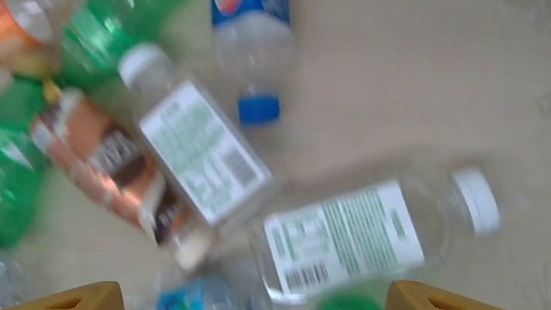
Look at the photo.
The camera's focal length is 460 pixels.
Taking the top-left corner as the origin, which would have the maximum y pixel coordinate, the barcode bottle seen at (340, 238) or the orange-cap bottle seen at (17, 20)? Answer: the barcode bottle
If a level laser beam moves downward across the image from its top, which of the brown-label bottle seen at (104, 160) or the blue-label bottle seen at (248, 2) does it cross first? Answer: the blue-label bottle
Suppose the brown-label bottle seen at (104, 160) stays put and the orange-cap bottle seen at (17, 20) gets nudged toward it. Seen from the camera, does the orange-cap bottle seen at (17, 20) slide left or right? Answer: right
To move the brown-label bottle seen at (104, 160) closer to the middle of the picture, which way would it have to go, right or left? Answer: right
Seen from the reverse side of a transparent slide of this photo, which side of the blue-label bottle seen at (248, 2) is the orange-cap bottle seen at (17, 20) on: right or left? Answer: right
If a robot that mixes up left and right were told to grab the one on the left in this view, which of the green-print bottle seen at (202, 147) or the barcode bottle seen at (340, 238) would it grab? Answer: the barcode bottle
